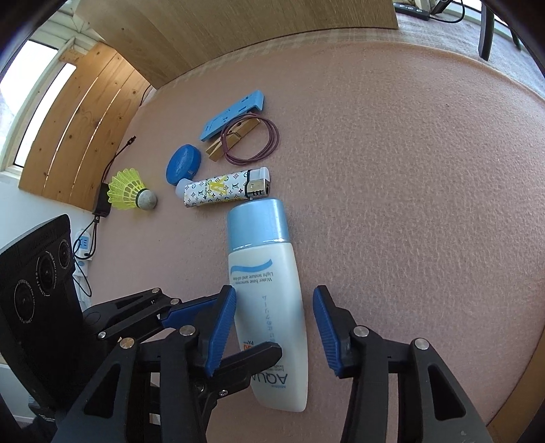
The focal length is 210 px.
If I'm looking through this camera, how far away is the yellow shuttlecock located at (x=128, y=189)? That's 22.4 cm.
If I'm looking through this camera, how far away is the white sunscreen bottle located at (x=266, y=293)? That's 11.5 cm.
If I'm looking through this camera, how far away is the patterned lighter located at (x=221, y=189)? That's 16.5 cm.
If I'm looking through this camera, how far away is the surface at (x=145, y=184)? That's 26.9 cm.
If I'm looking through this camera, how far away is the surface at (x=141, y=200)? That's 22.0 cm.
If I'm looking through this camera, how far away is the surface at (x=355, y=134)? That's 13.3 cm.
